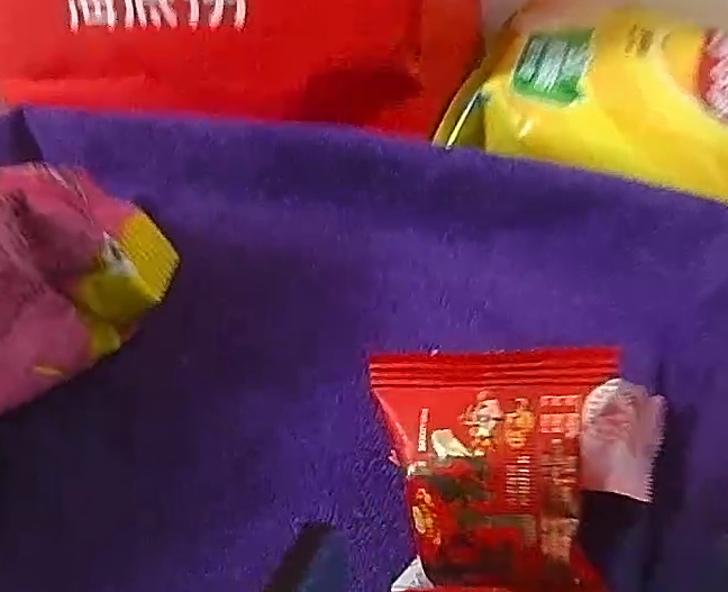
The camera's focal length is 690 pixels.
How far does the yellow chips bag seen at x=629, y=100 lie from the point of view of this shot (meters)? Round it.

0.24 m.

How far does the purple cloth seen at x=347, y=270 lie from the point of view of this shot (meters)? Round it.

0.25 m.

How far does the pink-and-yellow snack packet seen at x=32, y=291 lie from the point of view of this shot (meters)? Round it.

0.20 m.

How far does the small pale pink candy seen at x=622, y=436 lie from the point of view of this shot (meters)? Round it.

0.16 m.

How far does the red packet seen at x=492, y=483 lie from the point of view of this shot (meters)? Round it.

0.15 m.

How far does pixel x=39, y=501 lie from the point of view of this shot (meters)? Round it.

0.20 m.

